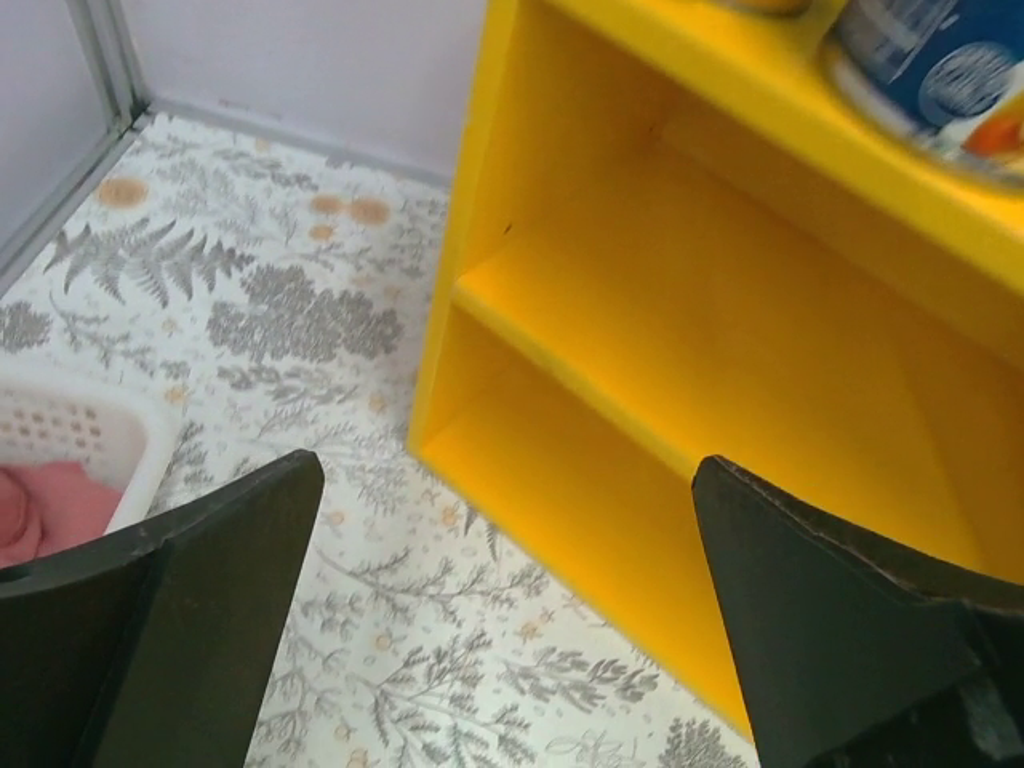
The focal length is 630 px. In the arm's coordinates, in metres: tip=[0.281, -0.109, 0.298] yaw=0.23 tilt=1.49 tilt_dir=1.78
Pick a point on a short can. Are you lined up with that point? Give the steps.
Short can: pixel (933, 68)
Going straight down, the gripper lands at: (391, 689)
Gap right in the image ≈ 0.093 m
Gap up in the image ≈ 0.085 m
Image right, in the arm's axes = (cos(yaw), sin(yaw)) = (cos(0.23), sin(0.23)) = (0.974, 0.228)
Image up, in the arm's axes = (-sin(yaw), cos(yaw)) = (-0.228, 0.974)
Move = gap right × image right + gap up × image up = 0.093 × (0.974, 0.228) + 0.085 × (-0.228, 0.974) = (0.071, 0.104) m
Target = tip + move = (0.281, -0.109) + (0.071, 0.104) = (0.352, -0.005) m
Length of the move = √(0.071² + 0.104²) = 0.126 m
Lined up (within 0.02 m)? 0.126 ≥ 0.02, so no
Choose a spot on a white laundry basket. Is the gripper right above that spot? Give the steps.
White laundry basket: pixel (58, 416)
Going straight down, the gripper lands at: (391, 689)
Gap right in the image ≈ -0.203 m
Gap up in the image ≈ 0.114 m
Image right, in the arm's axes = (cos(yaw), sin(yaw)) = (cos(0.23), sin(0.23)) = (0.974, 0.228)
Image up, in the arm's axes = (-sin(yaw), cos(yaw)) = (-0.228, 0.974)
Move = gap right × image right + gap up × image up = -0.203 × (0.974, 0.228) + 0.114 × (-0.228, 0.974) = (-0.224, 0.065) m
Target = tip + move = (0.281, -0.109) + (-0.224, 0.065) = (0.057, -0.044) m
Length of the move = √((-0.224)² + 0.065²) = 0.233 m
Lined up (within 0.02 m)? 0.233 ≥ 0.02, so no
